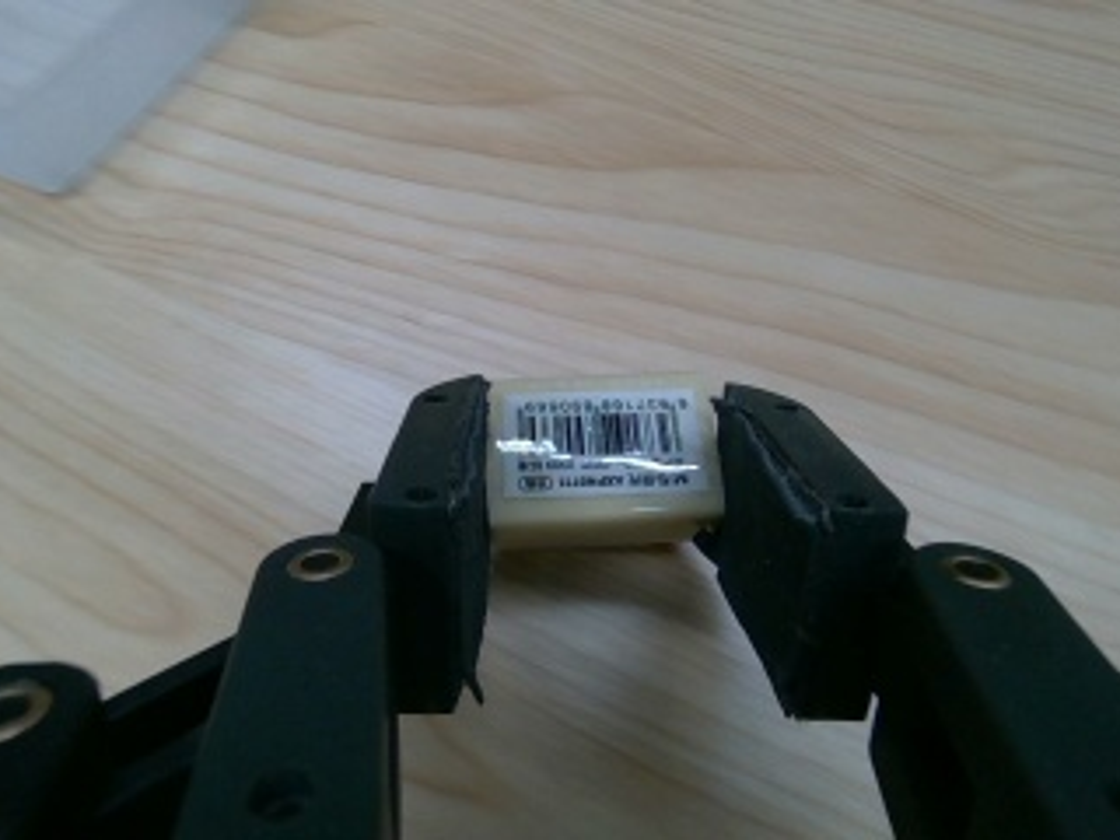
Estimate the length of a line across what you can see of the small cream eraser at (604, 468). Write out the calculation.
Physical size ~ 2.1 cm
Opposite edges: (602, 380), (607, 544)
Size in the image = sqrt((607 - 602)**2 + (544 - 380)**2) = 164 px
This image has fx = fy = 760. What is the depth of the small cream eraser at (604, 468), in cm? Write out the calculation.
Distance from the camera = focal length * physical size / size in the image = 760 * 2.1 / 164 = 9.7 cm
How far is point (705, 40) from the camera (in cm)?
18.0
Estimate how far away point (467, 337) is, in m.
0.134
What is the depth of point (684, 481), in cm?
9.3
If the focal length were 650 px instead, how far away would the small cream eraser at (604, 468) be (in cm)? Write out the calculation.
Distance from the camera = focal length * physical size / size in the image = 650 * 2.1 / 164 = 8.3 cm
